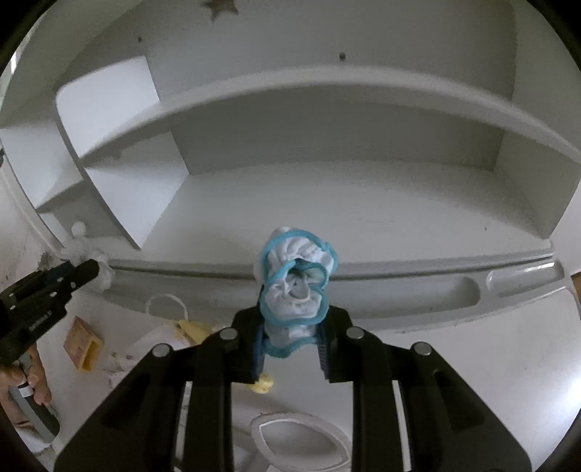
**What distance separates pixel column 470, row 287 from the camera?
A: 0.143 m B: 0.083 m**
A

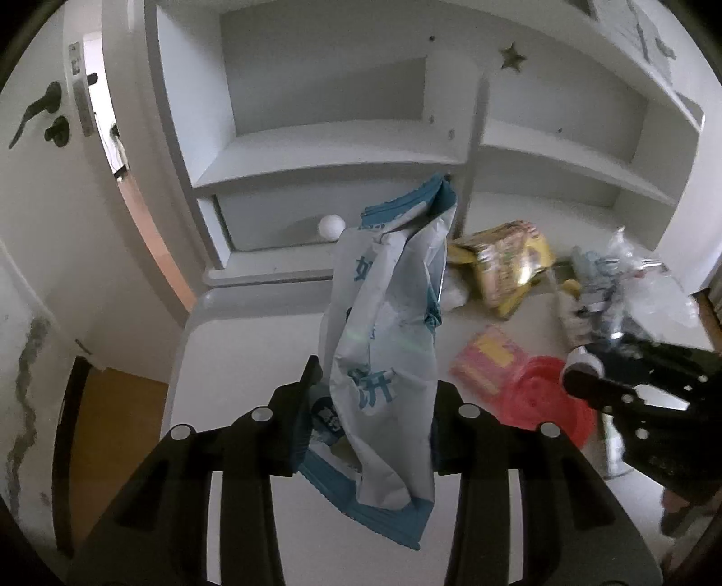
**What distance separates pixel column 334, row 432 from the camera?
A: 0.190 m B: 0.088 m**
B

